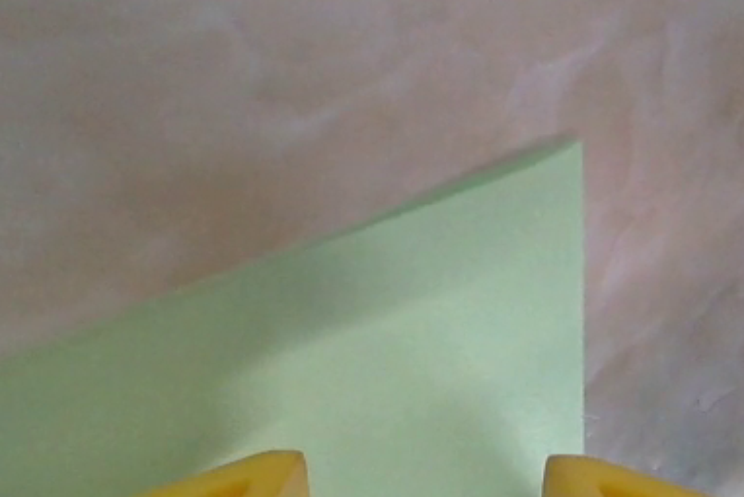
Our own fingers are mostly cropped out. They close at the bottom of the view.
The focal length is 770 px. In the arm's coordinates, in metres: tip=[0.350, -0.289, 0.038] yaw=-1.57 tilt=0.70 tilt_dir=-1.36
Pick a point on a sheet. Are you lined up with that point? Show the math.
Sheet: pixel (394, 342)
Spot straight below the gripper: (331, 415)
Error right in the image ≈ 0.011 m
Error up in the image ≈ 0.008 m
Image right, in the arm's axes = (cos(yaw), sin(yaw)) = (cos(-1.57), sin(-1.57)) = (0.001, -1.000)
Image up, in the arm's axes = (-sin(yaw), cos(yaw)) = (1.000, 0.001)
Move = error right · image right + error up · image up = 0.011 · (0.001, -1.000) + 0.008 · (1.000, 0.001) = (0.008, -0.011) m
Target = tip + move = (0.350, -0.289) + (0.008, -0.011) = (0.358, -0.300) m
Length of the move = √(0.008² + (-0.011)²) = 0.014 m
Lined up (within 0.02 m)? 0.014 < 0.02, so yes
